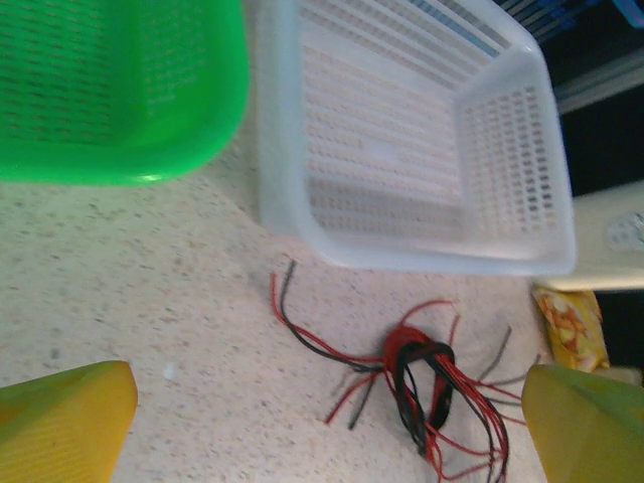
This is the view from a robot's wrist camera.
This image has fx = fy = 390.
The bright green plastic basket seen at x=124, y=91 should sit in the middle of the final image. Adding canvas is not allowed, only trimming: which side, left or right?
right
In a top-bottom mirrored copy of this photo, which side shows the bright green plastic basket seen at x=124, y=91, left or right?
left
